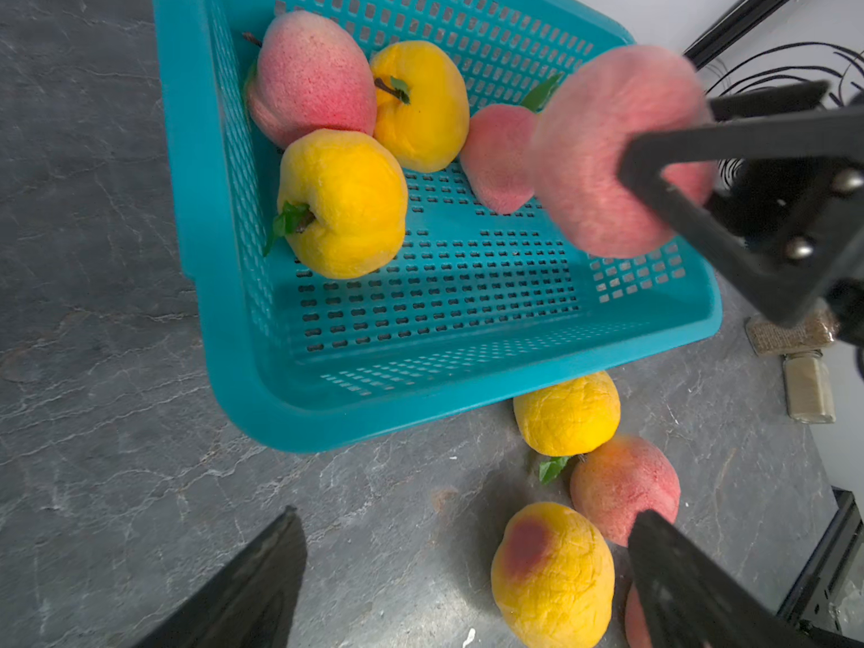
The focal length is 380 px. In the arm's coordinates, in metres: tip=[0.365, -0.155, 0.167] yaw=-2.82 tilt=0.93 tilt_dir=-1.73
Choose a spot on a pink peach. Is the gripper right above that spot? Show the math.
Pink peach: pixel (602, 145)
Spot straight below the gripper: (324, 480)
Offset right in the image ≈ 0.052 m
Offset up in the image ≈ 0.120 m
Image right, in the arm's axes = (cos(yaw), sin(yaw)) = (cos(-2.82), sin(-2.82)) = (-0.949, -0.316)
Image up, in the arm's axes = (-sin(yaw), cos(yaw)) = (0.316, -0.949)
Move = offset right * image right + offset up * image up = 0.052 * (-0.949, -0.316) + 0.120 * (0.316, -0.949) = (-0.011, -0.130) m
Target = tip + move = (0.365, -0.155) + (-0.011, -0.130) = (0.354, -0.285) m
Distance to move = sqrt((-0.011)^2 + (-0.130)^2) = 0.130 m
Lined up (within 0.02 m)? 0.130 >= 0.02, so no
